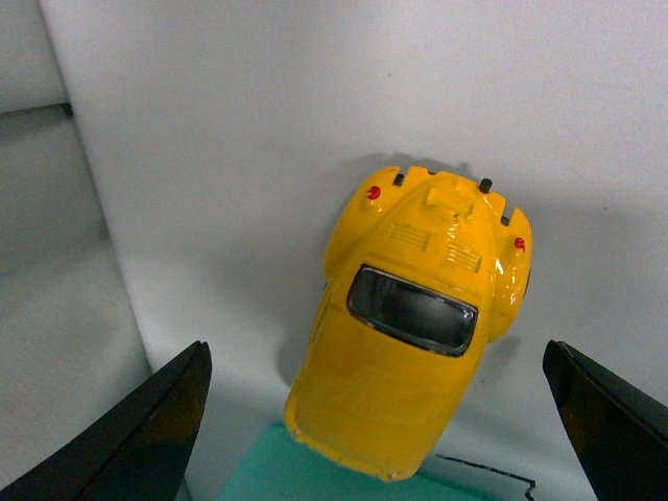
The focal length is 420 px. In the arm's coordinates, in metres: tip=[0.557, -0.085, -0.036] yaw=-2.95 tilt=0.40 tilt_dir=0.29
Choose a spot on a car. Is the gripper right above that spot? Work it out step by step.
Car: pixel (412, 334)
Going straight down, the gripper lands at: (370, 344)
Offset right in the picture ≈ 0.011 m
Offset up in the picture ≈ 0.014 m
Picture right, in the arm's axes = (cos(yaw), sin(yaw)) = (cos(-2.95), sin(-2.95)) = (-0.982, -0.190)
Picture up, in the arm's axes = (-sin(yaw), cos(yaw)) = (0.190, -0.982)
Move = offset right * picture right + offset up * picture up = 0.011 * (-0.982, -0.190) + 0.014 * (0.190, -0.982) = (-0.008, -0.016) m
Target = tip + move = (0.557, -0.085) + (-0.008, -0.016) = (0.549, -0.101) m
Distance to move = sqrt((-0.008)^2 + (-0.016)^2) = 0.018 m
Lined up (within 0.02 m)? 0.018 < 0.02, so yes
